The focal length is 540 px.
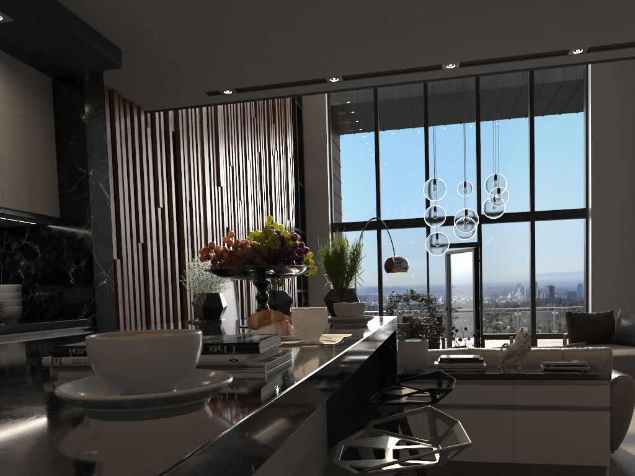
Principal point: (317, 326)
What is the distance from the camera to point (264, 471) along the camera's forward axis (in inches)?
56.4

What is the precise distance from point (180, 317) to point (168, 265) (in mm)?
441

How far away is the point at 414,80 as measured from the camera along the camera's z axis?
11.8ft

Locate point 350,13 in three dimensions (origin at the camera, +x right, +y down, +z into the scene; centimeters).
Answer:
(17, -156, 271)

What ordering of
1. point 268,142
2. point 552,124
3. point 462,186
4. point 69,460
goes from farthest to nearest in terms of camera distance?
point 552,124 → point 268,142 → point 462,186 → point 69,460

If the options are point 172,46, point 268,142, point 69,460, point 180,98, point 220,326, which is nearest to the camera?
point 69,460

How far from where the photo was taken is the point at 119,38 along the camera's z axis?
114 inches

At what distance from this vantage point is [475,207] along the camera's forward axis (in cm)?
935

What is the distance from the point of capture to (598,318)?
7803 mm

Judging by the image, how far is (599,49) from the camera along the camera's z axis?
323 centimetres

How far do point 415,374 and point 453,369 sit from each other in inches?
10.7

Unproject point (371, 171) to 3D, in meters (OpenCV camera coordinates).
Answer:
(0.97, -2.76, 9.68)

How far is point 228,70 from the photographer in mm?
3348

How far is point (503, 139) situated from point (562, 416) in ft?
23.0

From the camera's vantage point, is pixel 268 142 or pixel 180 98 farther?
pixel 268 142

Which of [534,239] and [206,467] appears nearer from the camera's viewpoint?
[206,467]

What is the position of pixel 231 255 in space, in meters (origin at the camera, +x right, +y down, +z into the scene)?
(-0.27, -0.22, 1.68)

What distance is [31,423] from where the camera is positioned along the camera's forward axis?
1.47 feet

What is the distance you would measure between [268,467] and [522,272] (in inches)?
342

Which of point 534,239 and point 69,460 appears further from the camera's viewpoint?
point 534,239

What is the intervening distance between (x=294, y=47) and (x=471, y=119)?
7064 mm

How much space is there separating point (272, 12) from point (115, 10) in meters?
0.76

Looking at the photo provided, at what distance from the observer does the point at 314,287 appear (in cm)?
976
